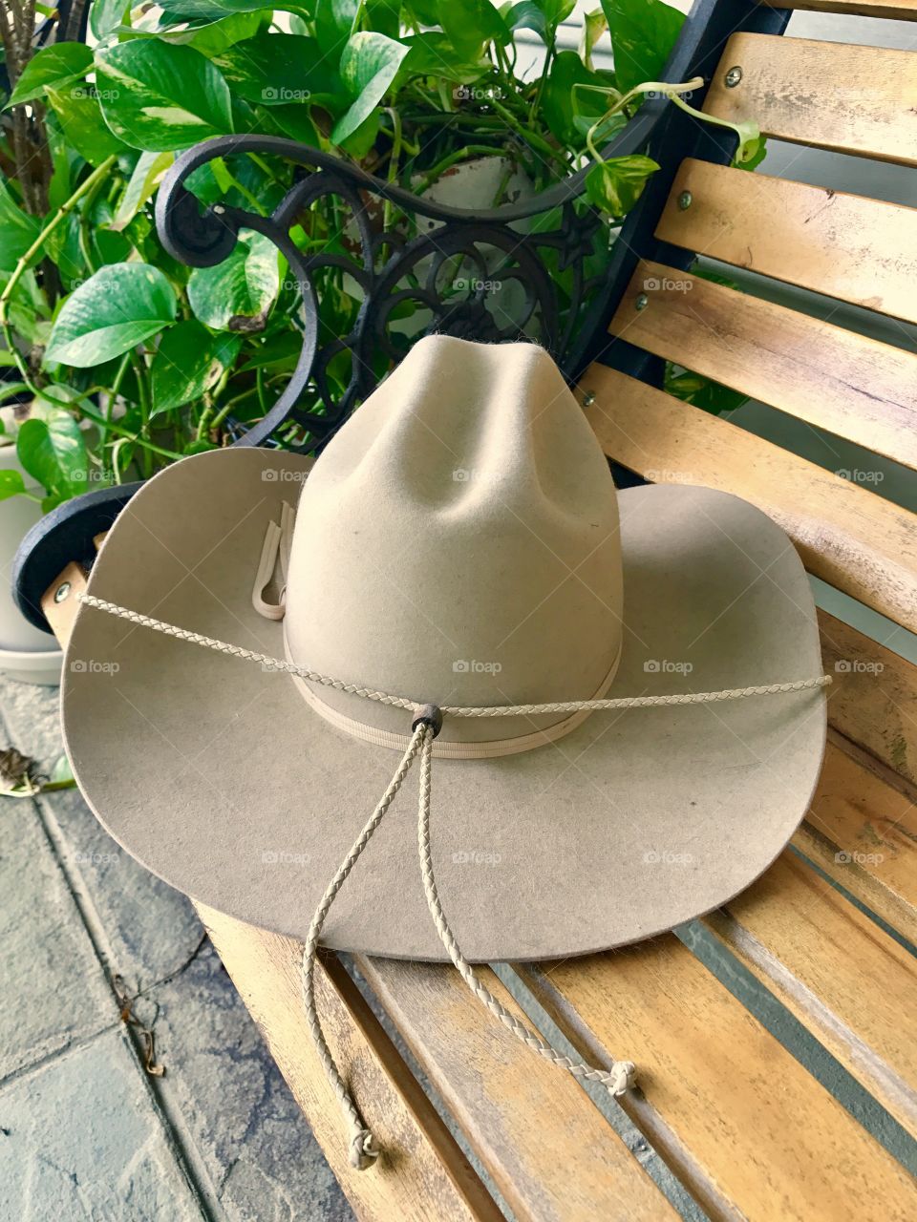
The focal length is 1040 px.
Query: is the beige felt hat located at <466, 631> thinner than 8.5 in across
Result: Nope.
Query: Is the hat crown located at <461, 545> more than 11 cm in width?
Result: Yep.
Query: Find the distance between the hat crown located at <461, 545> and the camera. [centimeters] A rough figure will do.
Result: 44 cm.
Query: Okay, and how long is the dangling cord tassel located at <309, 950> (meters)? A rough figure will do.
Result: My estimate is 0.18 m.
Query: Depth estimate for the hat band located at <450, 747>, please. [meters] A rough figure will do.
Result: Maybe 0.48 m.
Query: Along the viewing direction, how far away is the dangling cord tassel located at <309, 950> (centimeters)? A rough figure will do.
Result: The dangling cord tassel located at <309, 950> sits about 43 cm away.
